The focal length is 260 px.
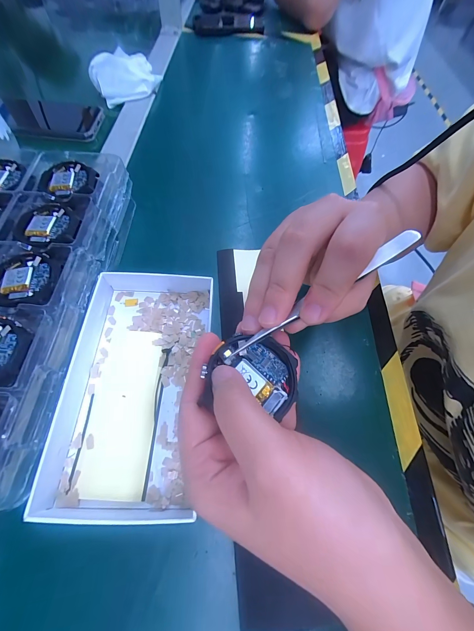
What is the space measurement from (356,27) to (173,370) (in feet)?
3.387

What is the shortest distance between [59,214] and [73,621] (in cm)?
29.3

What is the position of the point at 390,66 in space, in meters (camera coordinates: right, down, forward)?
(0.469, -0.764, 0.808)

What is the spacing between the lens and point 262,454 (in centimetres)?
9.7

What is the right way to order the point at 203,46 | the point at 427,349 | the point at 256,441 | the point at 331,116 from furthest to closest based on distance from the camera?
the point at 203,46
the point at 331,116
the point at 427,349
the point at 256,441

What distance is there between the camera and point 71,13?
59.1 centimetres

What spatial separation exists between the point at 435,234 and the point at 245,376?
0.246 meters

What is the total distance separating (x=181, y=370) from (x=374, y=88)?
1.113 m

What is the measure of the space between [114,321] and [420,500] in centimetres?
27.3

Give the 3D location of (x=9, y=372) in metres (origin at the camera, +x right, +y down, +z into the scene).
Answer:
(-0.153, 0.039, 0.177)

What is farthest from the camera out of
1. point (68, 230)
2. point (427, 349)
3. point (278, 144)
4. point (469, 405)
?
point (278, 144)

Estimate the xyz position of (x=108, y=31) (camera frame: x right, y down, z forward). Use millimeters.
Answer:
(-304, -673, 624)

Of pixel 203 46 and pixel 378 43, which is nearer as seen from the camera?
pixel 203 46

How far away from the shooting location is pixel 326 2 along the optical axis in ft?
1.909

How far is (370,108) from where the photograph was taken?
0.913m

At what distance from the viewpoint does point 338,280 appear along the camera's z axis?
0.124 m

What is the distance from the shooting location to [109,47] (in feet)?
2.237

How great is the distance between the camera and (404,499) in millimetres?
186

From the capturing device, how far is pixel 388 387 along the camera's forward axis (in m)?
0.221

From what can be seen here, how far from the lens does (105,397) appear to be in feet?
0.658

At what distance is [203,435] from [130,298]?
0.162m

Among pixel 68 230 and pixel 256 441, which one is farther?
pixel 68 230

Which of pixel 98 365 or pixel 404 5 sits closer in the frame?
pixel 98 365
